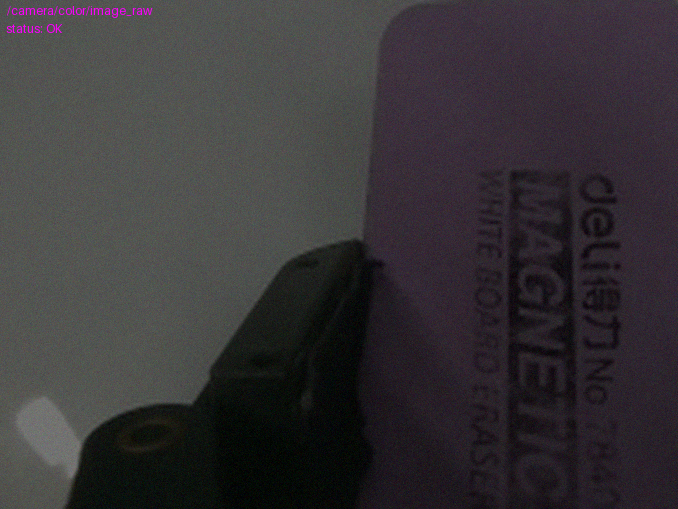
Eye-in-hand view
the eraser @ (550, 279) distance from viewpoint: 83 millimeters.
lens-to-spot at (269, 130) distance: 152 millimeters.
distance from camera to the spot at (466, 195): 90 millimeters.
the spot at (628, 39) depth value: 94 millimeters.
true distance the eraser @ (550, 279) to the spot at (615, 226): 10 millimeters.
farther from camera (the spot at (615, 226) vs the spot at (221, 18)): The spot at (221, 18).
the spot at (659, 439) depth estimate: 74 millimeters.
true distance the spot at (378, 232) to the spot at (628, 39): 43 millimeters.
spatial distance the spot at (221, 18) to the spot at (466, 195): 98 millimeters.
